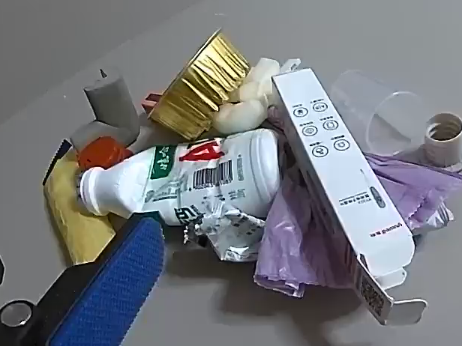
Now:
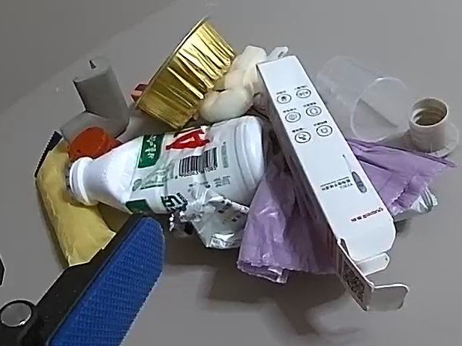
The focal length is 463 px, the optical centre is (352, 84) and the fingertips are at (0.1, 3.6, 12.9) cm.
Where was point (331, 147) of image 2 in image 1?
[348, 161]
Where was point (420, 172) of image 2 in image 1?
[436, 187]
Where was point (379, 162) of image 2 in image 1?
[394, 177]
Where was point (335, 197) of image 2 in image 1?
[354, 212]
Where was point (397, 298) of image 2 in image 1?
[415, 313]
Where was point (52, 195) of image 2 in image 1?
[62, 204]
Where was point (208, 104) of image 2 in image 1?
[222, 116]
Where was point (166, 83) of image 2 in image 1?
[180, 94]
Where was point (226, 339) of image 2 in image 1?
out of view
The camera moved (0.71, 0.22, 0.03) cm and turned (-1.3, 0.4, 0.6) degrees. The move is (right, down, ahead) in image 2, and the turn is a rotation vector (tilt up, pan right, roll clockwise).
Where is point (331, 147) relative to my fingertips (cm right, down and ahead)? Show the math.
Same point in image 1: (348, 161)
Lens distortion: small
Corrected for the turn = (348, 161) rotated by (1.3, -0.4, -0.6) degrees = (346, 150)
Shift in x = 346 - 331 = 15 px
Pixels from centre = 346 - 352 = -6 px
Depth = (focal length * move right - pixels from centre * move ahead) / shift = (463 * 0.71 - (-6) * 0.03) / 15 = (328.73 - (-0.18)) / 15 = 328.91 / 15 = 21.9 cm
Right of the camera = (x - centre x) * depth / focal length = (331 - 352) * 21.9 / 463 = -1.0 cm
Down from the camera = (y - centre y) * depth / focal length = (147 - 84) * 21.9 / 463 = 3.0 cm
From the fingertips = (right, down, depth) - fingertips = (-1.0, 3.0, 21.9) - (0.1, 3.6, 12.9) = (-1.1, -0.6, 9.0) cm
Would closing now pinch that exact spot? no
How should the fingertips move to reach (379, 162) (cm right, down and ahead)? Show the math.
Same point in image 1: (394, 177)
Lens distortion: too large to triangulate
Estimated depth ~ 24.5 cm
Right of the camera = (x - centre x) * depth / focal length = (379 - 352) * 24.5 / 463 = 1.4 cm
Down from the camera = (y - centre y) * depth / focal length = (162 - 84) * 24.5 / 463 = 4.1 cm
From the fingertips = (right, down, depth) - fingertips = (1.4, 4.1, 24.5) - (0.1, 3.6, 12.9) = (1.3, 0.5, 11.6) cm
Would closing now pinch that exact spot? no
